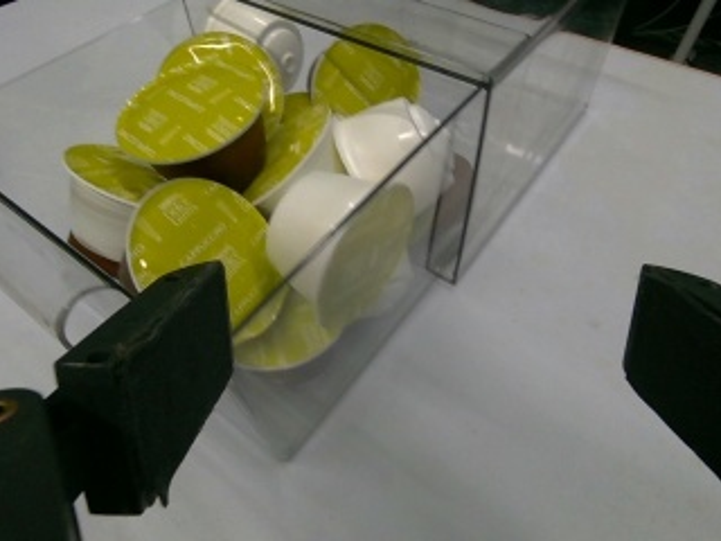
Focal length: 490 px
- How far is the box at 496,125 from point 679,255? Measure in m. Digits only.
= 0.145
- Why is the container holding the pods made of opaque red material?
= The container is not opaque red; it is transparent and colourless.
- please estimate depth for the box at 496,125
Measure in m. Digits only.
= 0.182
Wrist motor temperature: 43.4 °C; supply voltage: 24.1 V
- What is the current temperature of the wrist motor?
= 43.4 °C
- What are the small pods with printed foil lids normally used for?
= Making coffee drinks
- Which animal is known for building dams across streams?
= The beaver
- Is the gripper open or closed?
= The gripper is open.
